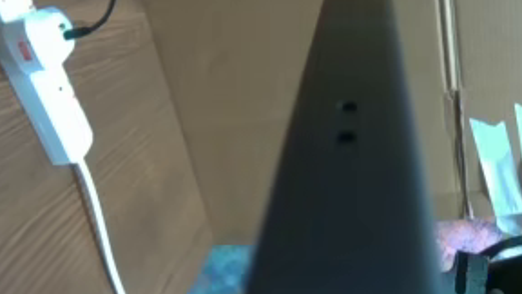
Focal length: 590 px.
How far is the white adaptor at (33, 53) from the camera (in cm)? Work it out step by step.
Physical size ≈ 6.3 cm
Opposite edges: (5, 68), (64, 37)
Apparent size = √((64 - 5)² + (68 - 37)²) = 67 px
Distance = focal length × physical size / apparent size = 590 × 6.3 / 67 = 55.5 cm
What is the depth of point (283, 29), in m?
0.872
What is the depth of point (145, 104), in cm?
83.9
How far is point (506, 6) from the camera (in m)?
0.828
